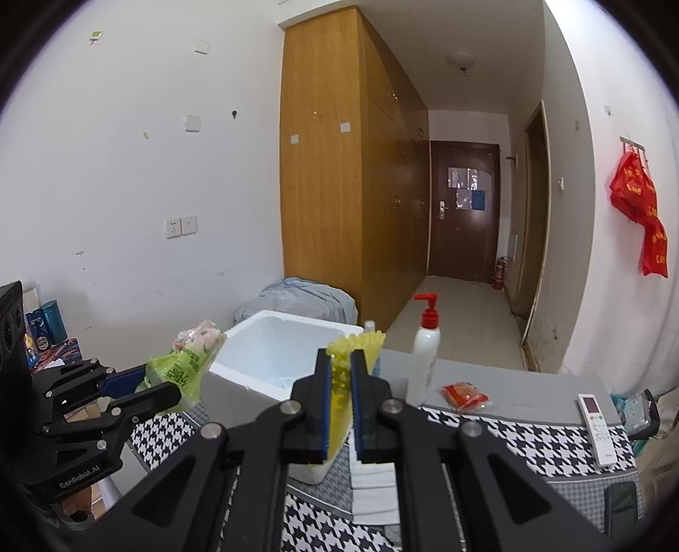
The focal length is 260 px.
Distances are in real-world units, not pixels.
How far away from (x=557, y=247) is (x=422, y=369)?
5.351ft

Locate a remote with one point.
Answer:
(596, 421)

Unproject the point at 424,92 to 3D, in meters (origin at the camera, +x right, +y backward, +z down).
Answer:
(1.052, -2.425, -2.448)

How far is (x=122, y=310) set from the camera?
823 mm

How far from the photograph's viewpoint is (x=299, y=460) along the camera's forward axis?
0.067 metres

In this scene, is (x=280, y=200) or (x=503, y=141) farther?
(x=503, y=141)

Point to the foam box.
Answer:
(276, 353)

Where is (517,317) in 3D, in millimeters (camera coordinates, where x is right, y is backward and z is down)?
(1885, -2295, 305)

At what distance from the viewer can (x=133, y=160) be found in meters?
0.739

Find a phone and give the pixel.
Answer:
(620, 505)

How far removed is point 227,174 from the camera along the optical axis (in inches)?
48.17

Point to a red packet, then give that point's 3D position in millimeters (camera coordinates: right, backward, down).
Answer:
[465,395], at (218, -388, 185)

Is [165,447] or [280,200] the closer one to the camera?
[165,447]

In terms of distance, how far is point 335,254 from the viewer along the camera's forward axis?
1.581 meters

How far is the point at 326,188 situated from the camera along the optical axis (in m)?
1.469

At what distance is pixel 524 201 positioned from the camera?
215.5 cm

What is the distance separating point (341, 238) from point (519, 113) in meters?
2.621

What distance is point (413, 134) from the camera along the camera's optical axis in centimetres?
233.1

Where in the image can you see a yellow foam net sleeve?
[340,384]

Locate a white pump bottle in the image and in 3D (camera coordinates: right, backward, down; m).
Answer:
(425, 353), at (0.129, -0.373, 0.097)

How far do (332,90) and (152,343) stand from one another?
1701mm

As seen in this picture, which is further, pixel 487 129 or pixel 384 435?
pixel 487 129

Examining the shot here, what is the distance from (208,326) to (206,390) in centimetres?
14.9
